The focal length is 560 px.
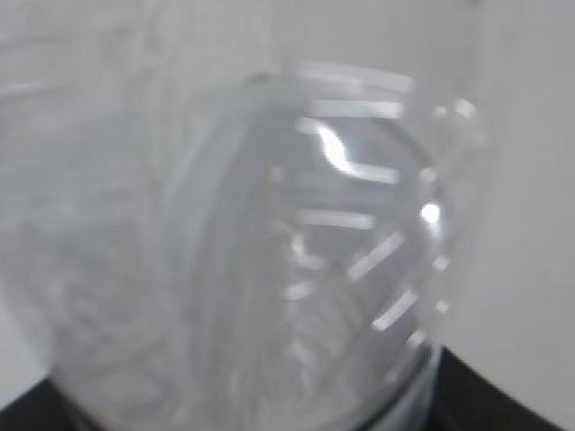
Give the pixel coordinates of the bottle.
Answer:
(214, 229)

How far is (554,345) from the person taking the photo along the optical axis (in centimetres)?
28.2

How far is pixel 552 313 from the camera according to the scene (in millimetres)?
288

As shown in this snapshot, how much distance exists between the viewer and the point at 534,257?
11.88 inches

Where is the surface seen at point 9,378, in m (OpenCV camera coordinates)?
(-0.191, 0.112, 0.384)

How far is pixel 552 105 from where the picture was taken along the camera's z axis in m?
0.33

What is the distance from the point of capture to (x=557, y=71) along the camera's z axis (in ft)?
1.12

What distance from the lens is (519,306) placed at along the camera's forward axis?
0.964 feet

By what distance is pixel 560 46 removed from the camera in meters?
0.35

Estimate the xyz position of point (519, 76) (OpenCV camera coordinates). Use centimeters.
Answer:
(14.0, -8.5, 34.7)

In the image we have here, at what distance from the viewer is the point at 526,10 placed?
36.4 centimetres
